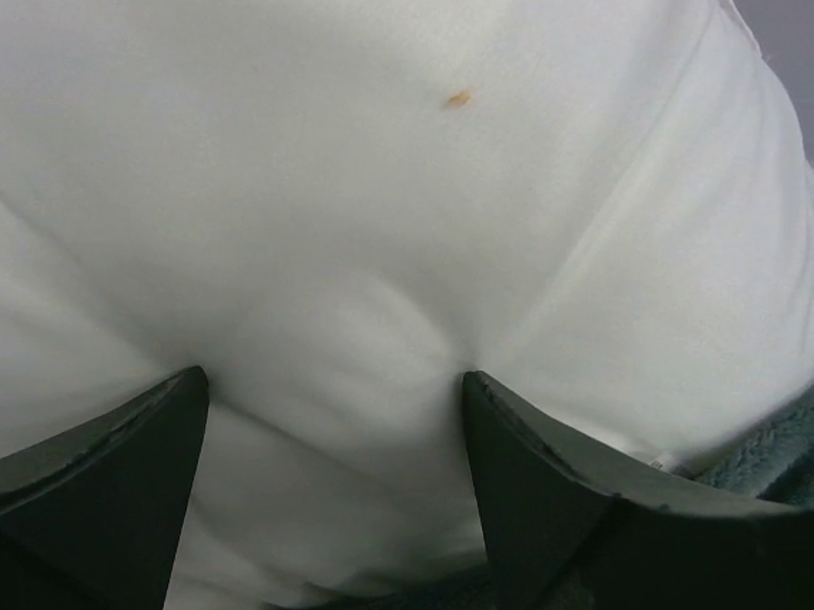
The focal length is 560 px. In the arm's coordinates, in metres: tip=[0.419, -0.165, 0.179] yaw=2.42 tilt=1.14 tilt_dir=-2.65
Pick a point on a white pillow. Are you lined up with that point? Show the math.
White pillow: at (347, 188)
Going straight down, the gripper lands at: (336, 377)
Offset right in the image ≈ -0.014 m
Offset up in the image ≈ 0.042 m
Image right, in the arm's axes = (cos(yaw), sin(yaw)) = (cos(2.42), sin(2.42)) = (-0.751, 0.661)
Image up, in the arm's axes = (-sin(yaw), cos(yaw)) = (-0.661, -0.751)
Move = offset right × image right + offset up × image up = -0.014 × (-0.751, 0.661) + 0.042 × (-0.661, -0.751) = (-0.017, -0.041) m
New position = tip + move = (0.419, -0.165) + (-0.017, -0.041) = (0.402, -0.206) m
Length of the move = √((-0.017)² + (-0.041)²) = 0.044 m
Lined up (within 0.02 m)? 0.044 ≥ 0.02, so no
